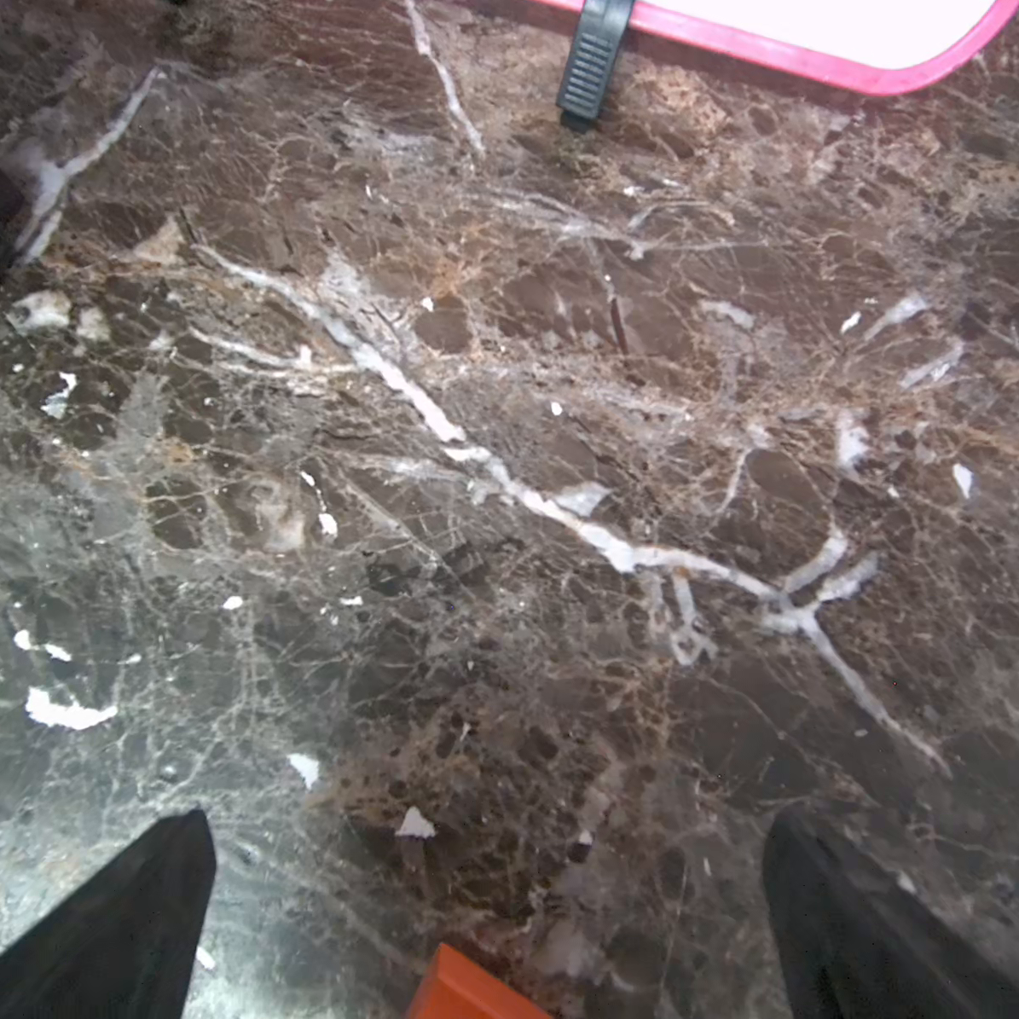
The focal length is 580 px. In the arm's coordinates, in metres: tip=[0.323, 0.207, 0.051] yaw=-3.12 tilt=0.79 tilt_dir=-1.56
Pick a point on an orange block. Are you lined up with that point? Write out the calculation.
Orange block: pixel (467, 989)
Spot straight below the gripper: (481, 810)
Error right in the picture ≈ -0.003 m
Error up in the picture ≈ -0.029 m
Picture right, in the arm's axes = (cos(yaw), sin(yaw)) = (cos(-3.12), sin(-3.12)) = (-1.000, -0.022)
Picture up, in the arm's axes = (-sin(yaw), cos(yaw)) = (0.022, -1.000)
Move = error right × picture right + error up × picture up = -0.003 × (-1.000, -0.022) + (-0.029) × (0.022, -1.000) = (0.002, 0.029) m
Goal = tip + move = (0.323, 0.207) + (0.002, 0.029) = (0.325, 0.236) m
Length of the move = √(0.002² + 0.029²) = 0.029 m
Lined up (within 0.02 m)? 0.029 ≥ 0.02, so no
